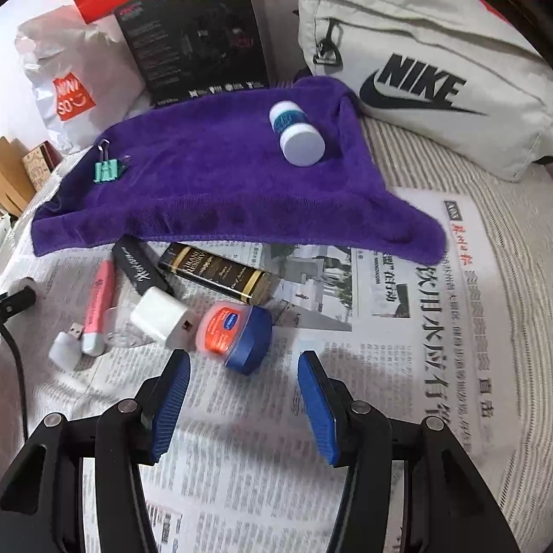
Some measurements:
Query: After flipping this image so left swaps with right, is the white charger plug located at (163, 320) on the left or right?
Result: Right
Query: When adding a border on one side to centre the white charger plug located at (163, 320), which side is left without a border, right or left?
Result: Right
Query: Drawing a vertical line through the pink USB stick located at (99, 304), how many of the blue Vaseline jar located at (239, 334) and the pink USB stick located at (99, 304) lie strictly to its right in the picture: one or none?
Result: One
